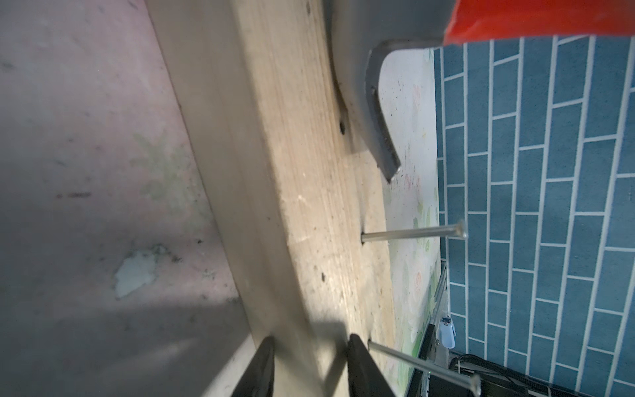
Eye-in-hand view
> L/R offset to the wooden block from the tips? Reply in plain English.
About 0.2 inches left.
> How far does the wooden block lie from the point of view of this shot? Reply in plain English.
About 2.7 inches.
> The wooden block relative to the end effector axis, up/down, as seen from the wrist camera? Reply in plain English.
2.5 inches up in the tool frame.
